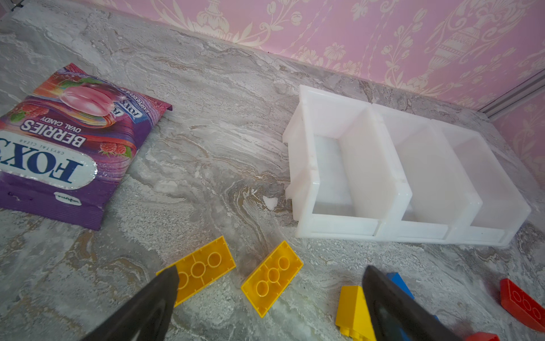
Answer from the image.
How far does point (87, 30) lie from the point of view of this shot, in inches? Number only. Answer: 12.0
For this image, determine the depth of point (408, 322). Give it in inches. Number only. Answer: 2.6
From this vantage point, how far off is point (107, 286), in inches? Number only. Answer: 6.8
If you stretched a string from point (107, 286) straight to point (121, 210), how long would it be, in inches? Number only. Answer: 2.6
Which is at less depth: point (329, 131) or point (121, 210)? Answer: point (121, 210)
Which of these two is further from the camera: point (259, 96), point (188, 114)? Answer: point (259, 96)
Give the 3D distance separating point (259, 96) and point (87, 30). Give it in inches. Number only. Answer: 11.3
